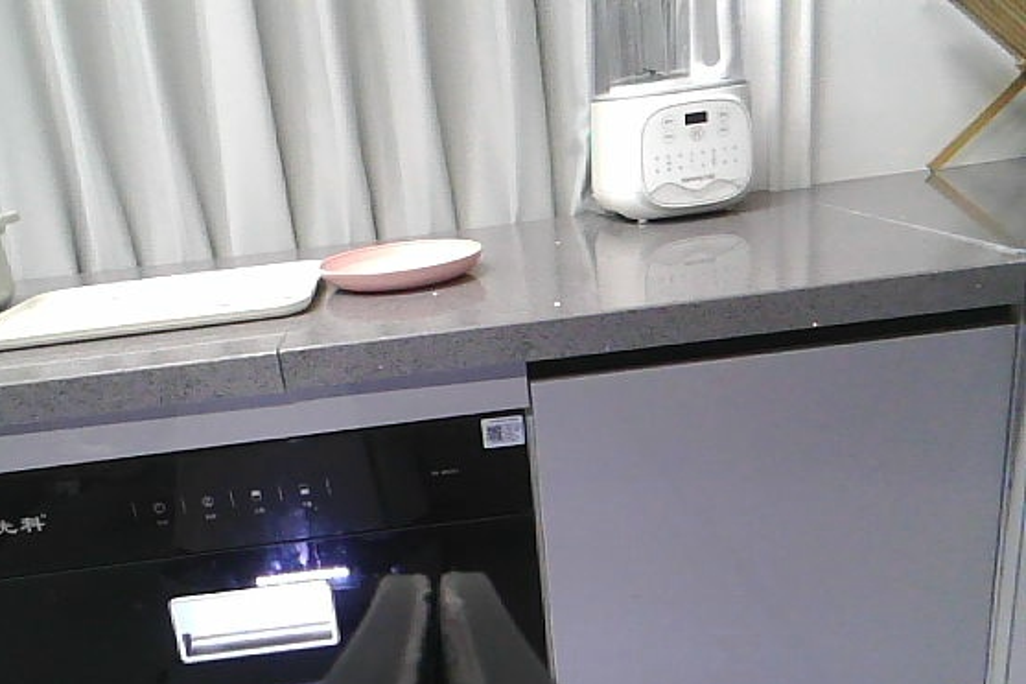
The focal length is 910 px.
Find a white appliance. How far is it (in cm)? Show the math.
Pixel: (671, 118)
Edges: (592, 109), (748, 109)
Size in pixels = 748 − 592 = 156 px
True size ≈ 21.0 cm
Distance = focal length × true size ÷ size in pixels = 910 × 21.0 ÷ 156 = 122.5 cm
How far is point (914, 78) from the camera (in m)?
1.389
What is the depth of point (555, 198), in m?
1.450
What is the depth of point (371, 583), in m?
0.940
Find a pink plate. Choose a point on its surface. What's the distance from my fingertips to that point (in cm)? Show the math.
Where the fingertips would meet: pixel (437, 644), depth ≈ 12.0 cm
Pink plate: pixel (430, 266), depth ≈ 100.1 cm
Forward = object depth − fingertip depth = 100.1 − 12.0 = 88.1 cm
Right of the fingertips ≈ -0.8 cm
Down from the fingertips ≈ -19.4 cm
Straight-line distance = √(forward² + right² + down²) = √(88.1² + (-0.8)² + (-19.4)²) = 90.2 cm
